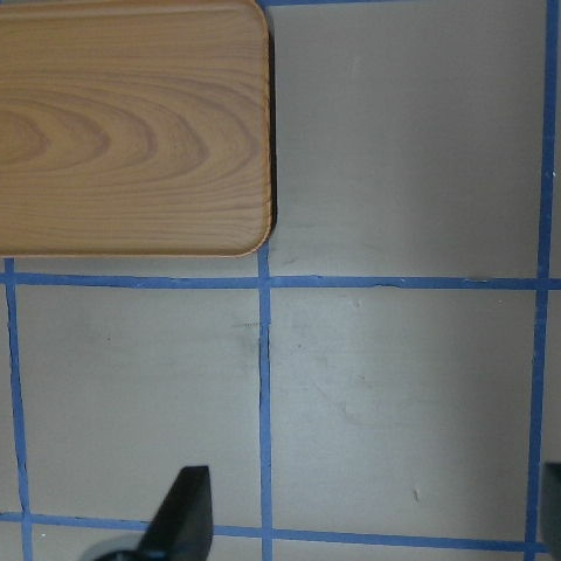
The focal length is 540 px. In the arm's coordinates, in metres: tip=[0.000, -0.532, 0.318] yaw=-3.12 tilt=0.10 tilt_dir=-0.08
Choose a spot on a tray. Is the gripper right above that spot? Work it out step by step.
Tray: pixel (112, 119)
Spot straight below the gripper: (381, 312)
Gap right in the image ≈ -0.236 m
Gap up in the image ≈ 0.173 m
Image right, in the arm's axes = (cos(yaw), sin(yaw)) = (cos(-3.12), sin(-3.12)) = (-1.000, -0.022)
Image up, in the arm's axes = (-sin(yaw), cos(yaw)) = (0.022, -1.000)
Move = gap right × image right + gap up × image up = -0.236 × (-1.000, -0.022) + 0.173 × (0.022, -1.000) = (0.240, -0.168) m
Goal = tip + move = (0.000, -0.532) + (0.240, -0.168) = (0.240, -0.700) m
Distance to move = √(0.240² + (-0.168)²) = 0.293 m
Lined up (within 0.02 m)? 0.293 ≥ 0.02, so no
